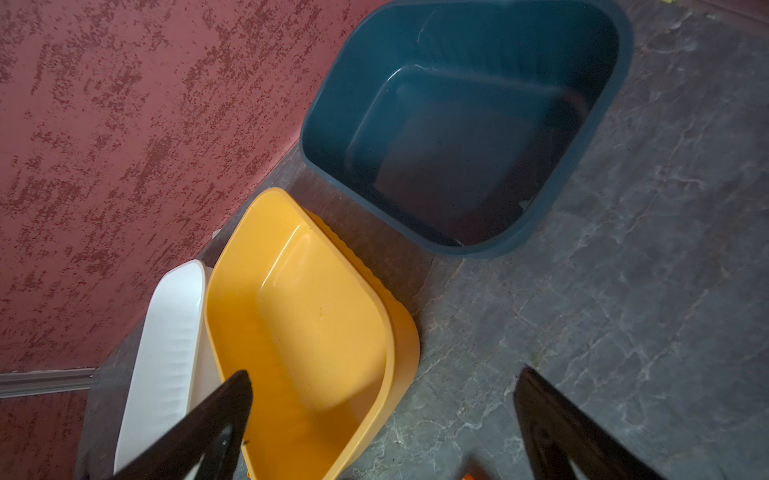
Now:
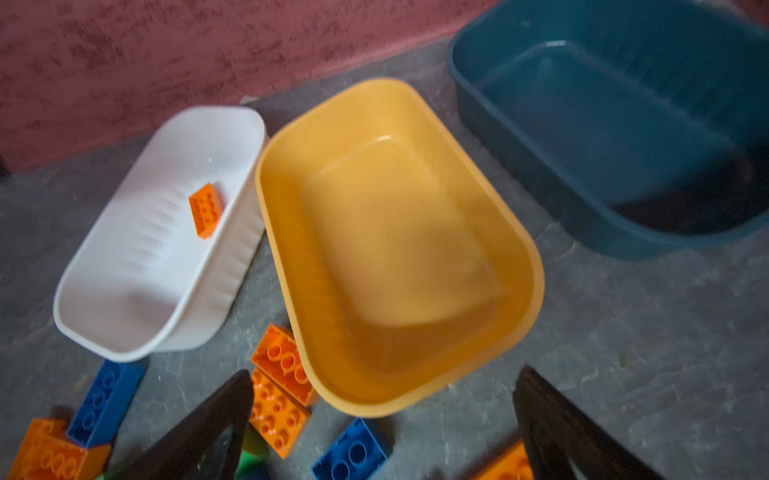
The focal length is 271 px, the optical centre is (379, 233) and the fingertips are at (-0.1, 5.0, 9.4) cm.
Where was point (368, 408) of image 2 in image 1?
out of view
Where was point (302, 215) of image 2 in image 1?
[261, 322]
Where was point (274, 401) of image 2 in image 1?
out of view
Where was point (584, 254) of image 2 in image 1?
[474, 261]
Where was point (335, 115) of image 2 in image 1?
[249, 235]
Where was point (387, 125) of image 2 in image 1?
[294, 217]
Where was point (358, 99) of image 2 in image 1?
[258, 214]
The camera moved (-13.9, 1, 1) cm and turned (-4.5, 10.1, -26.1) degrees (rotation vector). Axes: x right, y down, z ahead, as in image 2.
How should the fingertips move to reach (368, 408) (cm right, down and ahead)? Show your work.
Match in image 1: out of view, so can't triangulate
Depth ≈ 15.5 cm
Right of the camera ≈ -0.7 cm
Down from the camera ≈ 9.4 cm
From the fingertips = (right, down, depth) - fingertips = (-0.7, 9.4, 15.5) - (-0.1, 5.0, 9.4) = (-0.6, 4.4, 6.1) cm
Between the fingers? no
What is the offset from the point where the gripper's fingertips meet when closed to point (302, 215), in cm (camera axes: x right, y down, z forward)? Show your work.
Match in image 1: (261, 322)
Lens distortion: small
Without the rotation = (261, 322) rotated by (4.5, -10.1, 26.1) degrees = (176, 231)
Parallax in x = 176 - 302 = -126 px
Pixels from centre = 176 - 379 = -203 px
Depth = (focal length × move right - pixels from centre × move ahead) / parallax = (271 × (-13.9) - (-203) × 1) / (-126) = (-3766.9 - (-203)) / (-126) = -3563.9 / (-126) = 28.3 cm
Right of the camera ≈ -8.0 cm
Down from the camera ≈ -1.7 cm
From the fingertips = (right, down, depth) - fingertips = (-8.0, -1.7, 28.3) - (-0.1, 5.0, 9.4) = (-7.9, -6.7, 18.9) cm
Between the fingers? no
